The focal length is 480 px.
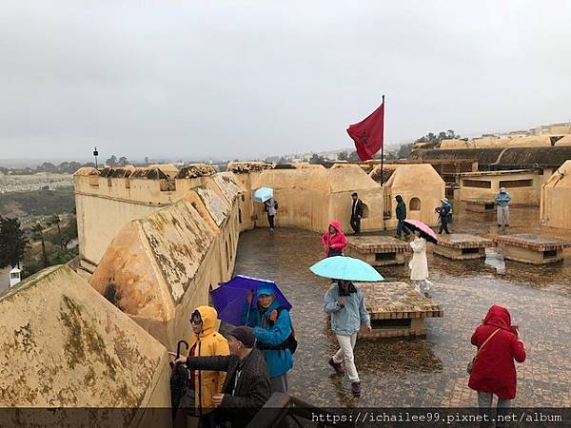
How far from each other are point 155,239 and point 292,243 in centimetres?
874

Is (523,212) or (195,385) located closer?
(195,385)

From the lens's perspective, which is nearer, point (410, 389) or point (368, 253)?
point (410, 389)

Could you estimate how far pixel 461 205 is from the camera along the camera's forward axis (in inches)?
749

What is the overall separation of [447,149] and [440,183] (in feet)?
50.0

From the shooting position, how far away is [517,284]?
318 inches

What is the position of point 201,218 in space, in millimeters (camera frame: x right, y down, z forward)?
(-1063, 54, 6012)

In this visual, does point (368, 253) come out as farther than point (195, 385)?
Yes

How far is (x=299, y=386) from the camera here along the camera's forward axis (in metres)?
4.69

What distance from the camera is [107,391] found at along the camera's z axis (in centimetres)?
205

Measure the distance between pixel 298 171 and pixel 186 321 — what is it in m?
11.4

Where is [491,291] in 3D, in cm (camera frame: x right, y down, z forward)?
(334, 126, 771)

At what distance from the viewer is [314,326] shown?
20.7 ft

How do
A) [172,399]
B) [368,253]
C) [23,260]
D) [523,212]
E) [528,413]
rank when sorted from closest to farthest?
1. [172,399]
2. [528,413]
3. [368,253]
4. [523,212]
5. [23,260]

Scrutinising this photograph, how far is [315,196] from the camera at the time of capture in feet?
45.7

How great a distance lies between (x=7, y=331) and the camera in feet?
5.58

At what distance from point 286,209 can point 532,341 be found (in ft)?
32.4

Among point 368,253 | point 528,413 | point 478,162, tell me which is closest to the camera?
point 528,413

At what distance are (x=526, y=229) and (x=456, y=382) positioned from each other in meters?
9.89

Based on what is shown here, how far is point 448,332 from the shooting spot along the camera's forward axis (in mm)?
6012

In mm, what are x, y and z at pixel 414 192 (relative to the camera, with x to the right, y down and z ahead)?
(3838, -637, 14172)

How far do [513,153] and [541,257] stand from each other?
14117mm

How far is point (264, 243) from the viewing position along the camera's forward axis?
12.4 metres
